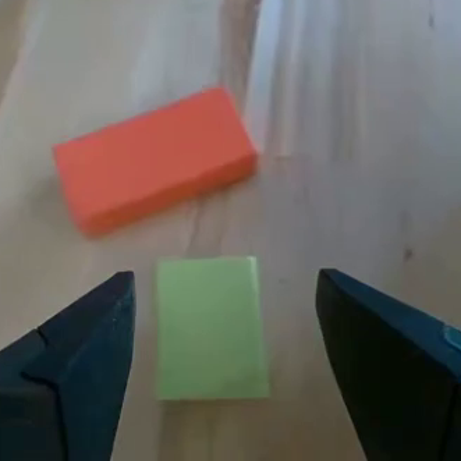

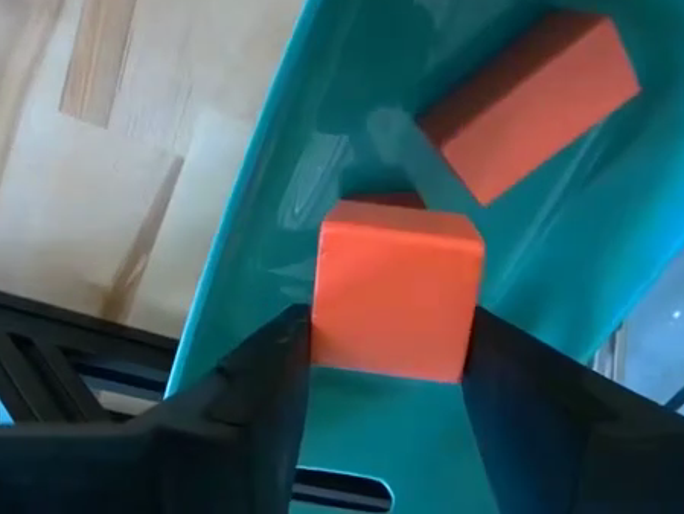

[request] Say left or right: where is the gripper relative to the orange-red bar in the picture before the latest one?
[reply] right
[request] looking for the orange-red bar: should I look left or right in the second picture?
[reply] right
